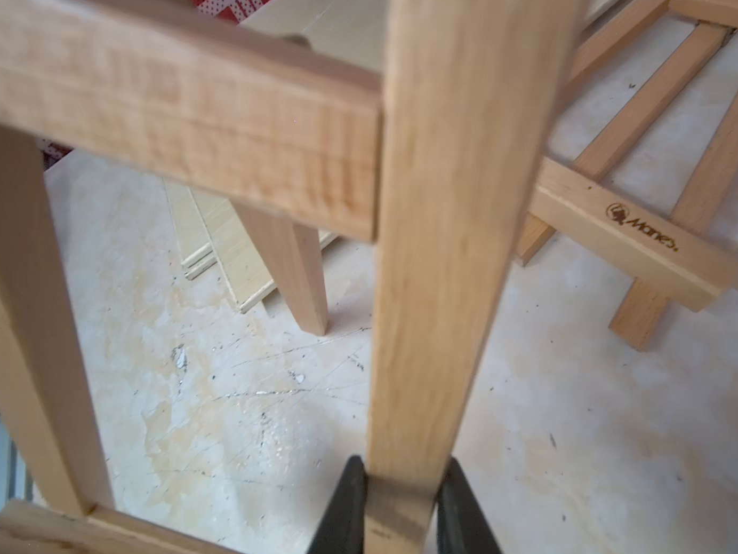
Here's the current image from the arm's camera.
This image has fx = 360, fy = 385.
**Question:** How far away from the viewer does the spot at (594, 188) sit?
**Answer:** The spot at (594, 188) sits about 19.6 cm away.

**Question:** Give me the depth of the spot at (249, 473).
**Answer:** The depth is 25.1 cm.

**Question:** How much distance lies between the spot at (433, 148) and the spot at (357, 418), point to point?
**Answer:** ~21.9 cm

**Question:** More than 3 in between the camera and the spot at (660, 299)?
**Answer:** Yes

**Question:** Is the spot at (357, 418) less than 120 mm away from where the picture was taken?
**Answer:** No

